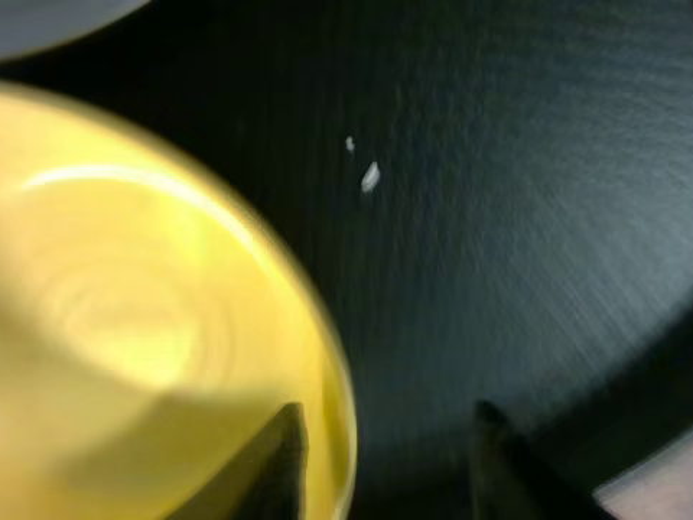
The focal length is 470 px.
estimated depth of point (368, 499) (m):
0.151
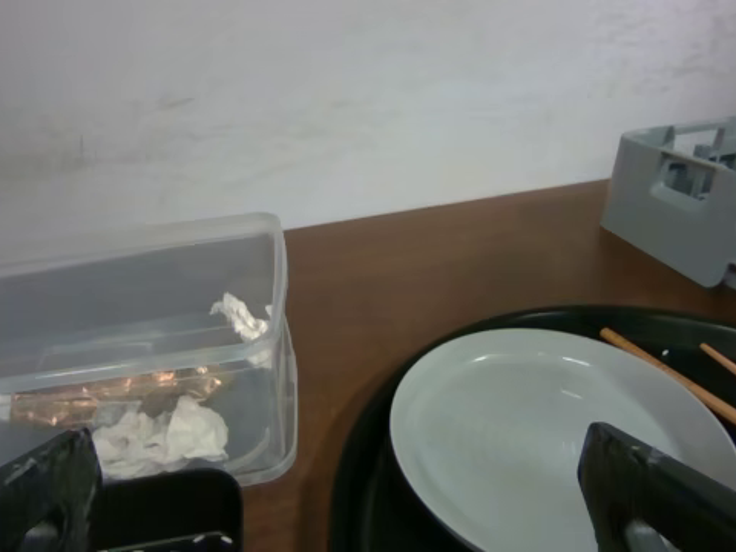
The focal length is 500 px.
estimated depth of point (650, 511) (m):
0.077
